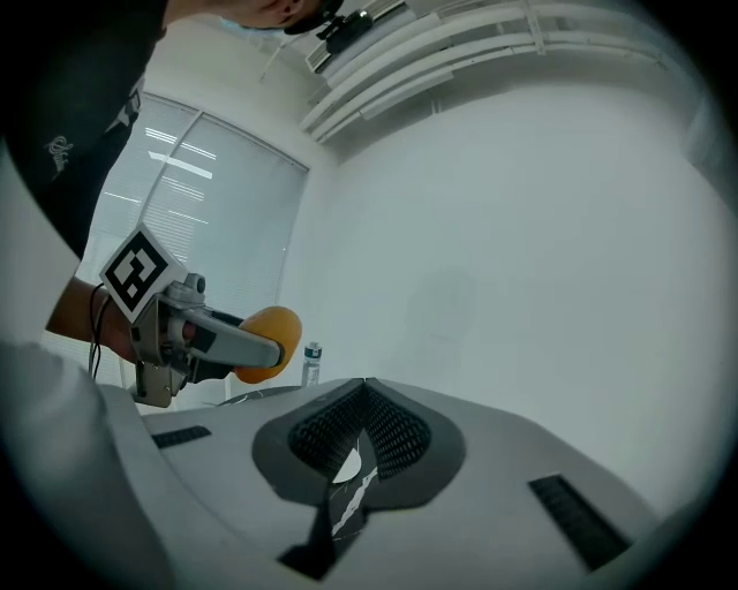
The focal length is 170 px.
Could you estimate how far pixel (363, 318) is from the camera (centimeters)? About 105.2 centimeters
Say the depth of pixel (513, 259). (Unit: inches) About 23.1 inches
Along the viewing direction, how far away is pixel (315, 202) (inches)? About 59.9 inches
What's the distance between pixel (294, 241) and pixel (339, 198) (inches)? About 22.7 inches
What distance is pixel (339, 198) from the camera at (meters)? About 1.498 meters
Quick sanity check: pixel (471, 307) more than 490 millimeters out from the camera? Yes
